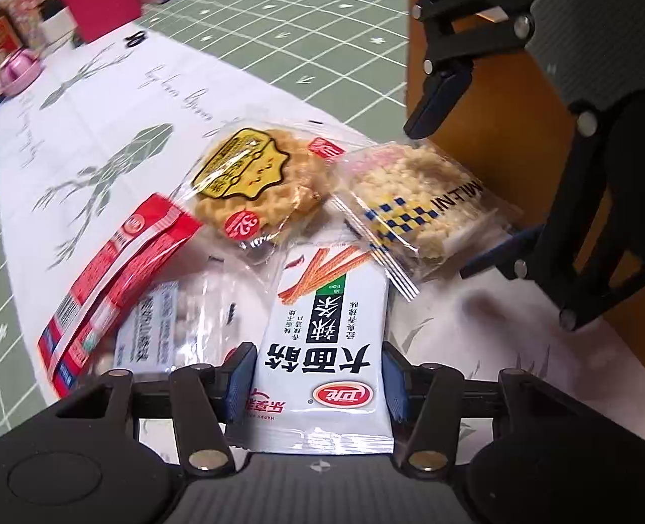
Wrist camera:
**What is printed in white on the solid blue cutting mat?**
The mat is green, with white grid lines.

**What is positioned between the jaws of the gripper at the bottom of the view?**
A white snack packet

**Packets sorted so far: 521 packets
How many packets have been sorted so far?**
521 packets

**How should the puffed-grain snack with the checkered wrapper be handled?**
It should be gripped gently so that the contents are not crushed.

**Need depth of the round waffle packet at (252, 182) from the camera. A rough figure will do.**
~0.21 metres

